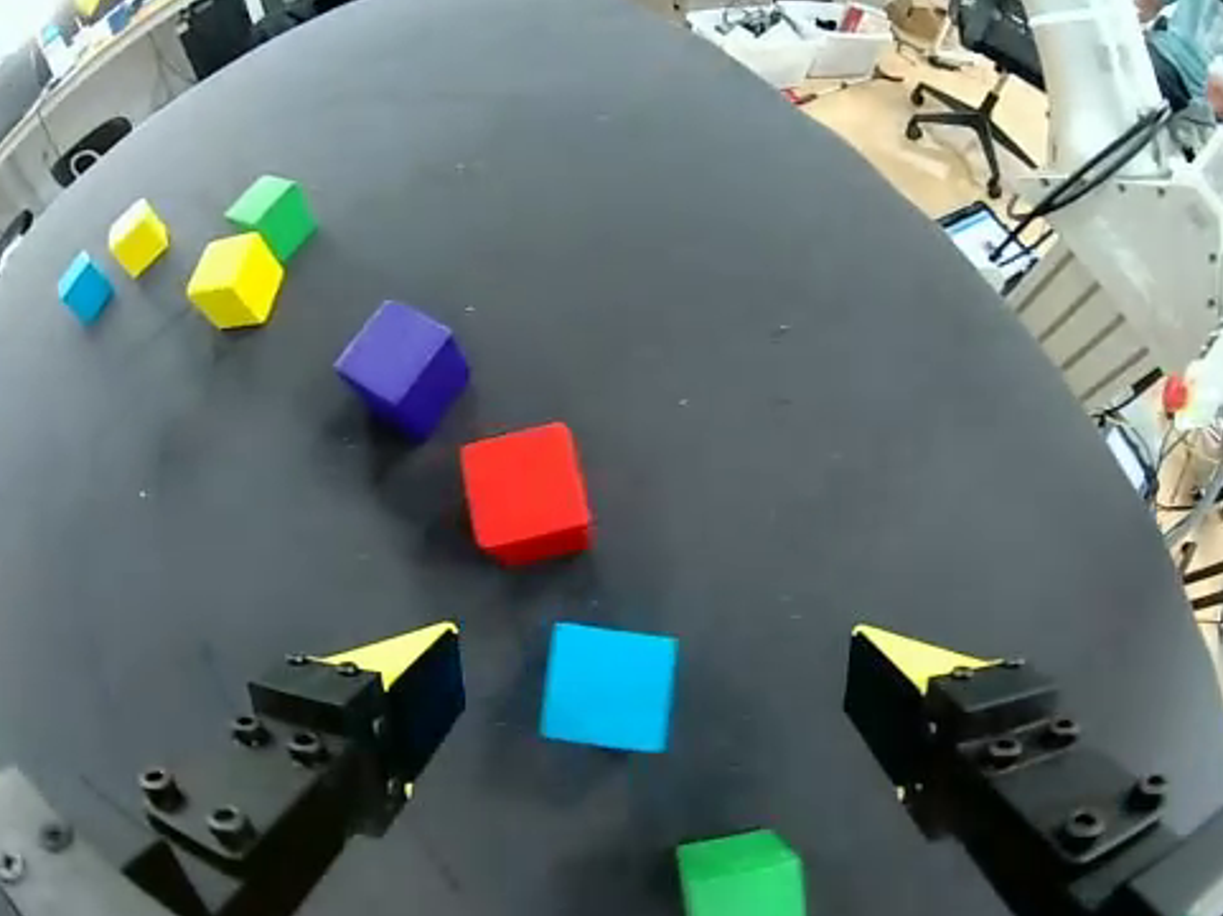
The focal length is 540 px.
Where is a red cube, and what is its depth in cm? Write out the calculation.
Location: (522, 477)
Edge pixels: (470, 509), (584, 483)
Span in pixels = √((584 − 470)² + (509 − 483)²) = 117 px
Physical span ≈ 3.2 cm
Distance = focal length × physical span ÷ span in pixels = 540 × 3.2 ÷ 117 = 14.8 cm
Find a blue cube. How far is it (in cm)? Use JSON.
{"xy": [608, 688], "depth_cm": 12.3}
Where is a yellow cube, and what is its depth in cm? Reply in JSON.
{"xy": [235, 281], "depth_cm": 16.4}
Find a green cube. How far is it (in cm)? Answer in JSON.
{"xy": [268, 209], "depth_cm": 17.8}
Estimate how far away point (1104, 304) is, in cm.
36.3
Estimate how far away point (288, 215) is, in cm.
19.0
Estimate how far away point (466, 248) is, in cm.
21.0
